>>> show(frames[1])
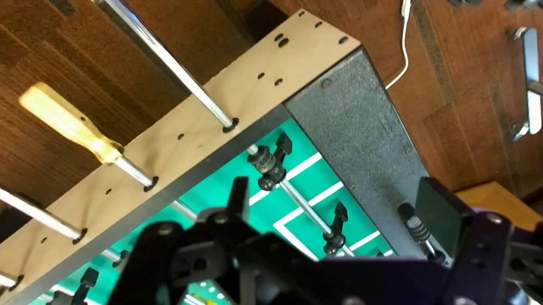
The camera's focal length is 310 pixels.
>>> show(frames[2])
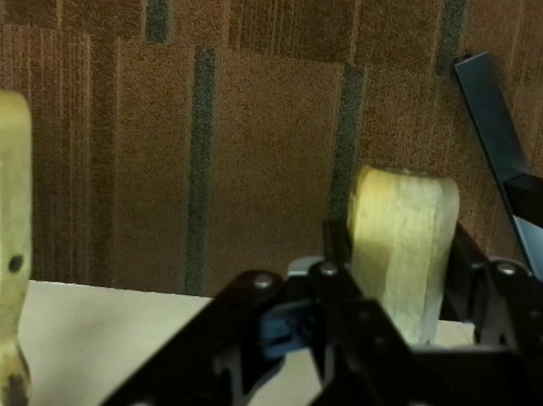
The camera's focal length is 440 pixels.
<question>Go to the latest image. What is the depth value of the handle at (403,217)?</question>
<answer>About 14 cm</answer>
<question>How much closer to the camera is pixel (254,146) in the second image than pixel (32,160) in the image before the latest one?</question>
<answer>30 cm</answer>
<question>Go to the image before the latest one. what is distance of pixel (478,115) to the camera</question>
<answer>About 164 cm</answer>
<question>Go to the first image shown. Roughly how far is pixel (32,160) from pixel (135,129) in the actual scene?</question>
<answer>About 45 cm</answer>
